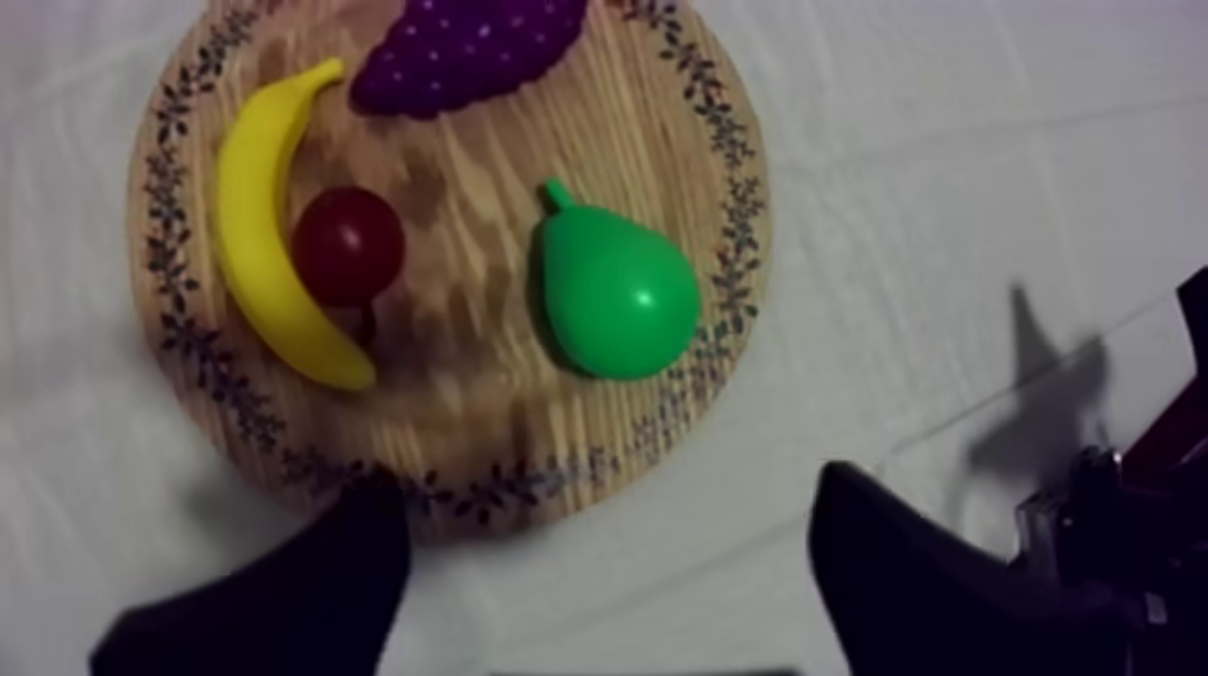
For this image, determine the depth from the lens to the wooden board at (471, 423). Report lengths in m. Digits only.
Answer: 0.330
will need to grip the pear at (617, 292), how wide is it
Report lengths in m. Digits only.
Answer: 0.077
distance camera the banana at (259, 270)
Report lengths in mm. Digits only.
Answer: 273
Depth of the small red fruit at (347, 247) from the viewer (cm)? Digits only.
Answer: 27.7
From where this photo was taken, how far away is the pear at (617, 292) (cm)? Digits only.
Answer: 29.1
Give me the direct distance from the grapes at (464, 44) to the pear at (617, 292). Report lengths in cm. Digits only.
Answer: 13.7
